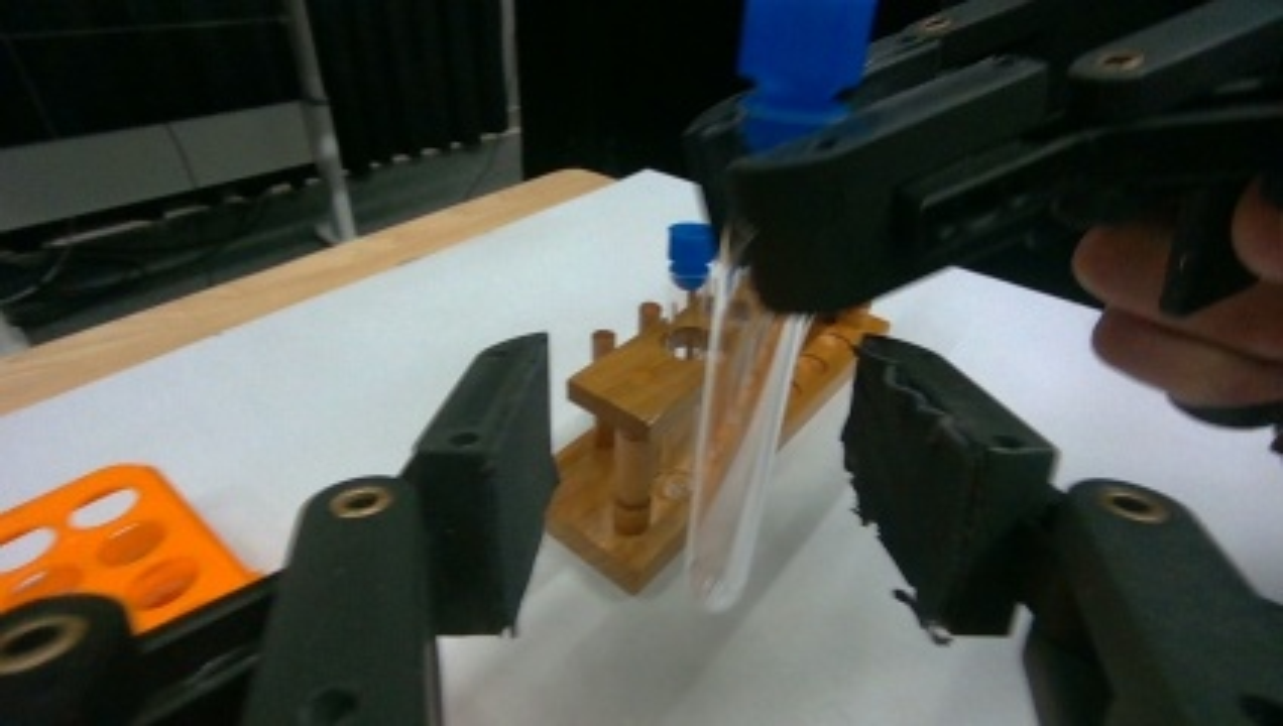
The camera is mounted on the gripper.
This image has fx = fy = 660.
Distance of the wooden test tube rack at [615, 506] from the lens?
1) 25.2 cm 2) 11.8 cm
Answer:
1
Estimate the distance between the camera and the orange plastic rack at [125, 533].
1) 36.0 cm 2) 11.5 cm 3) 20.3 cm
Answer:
3
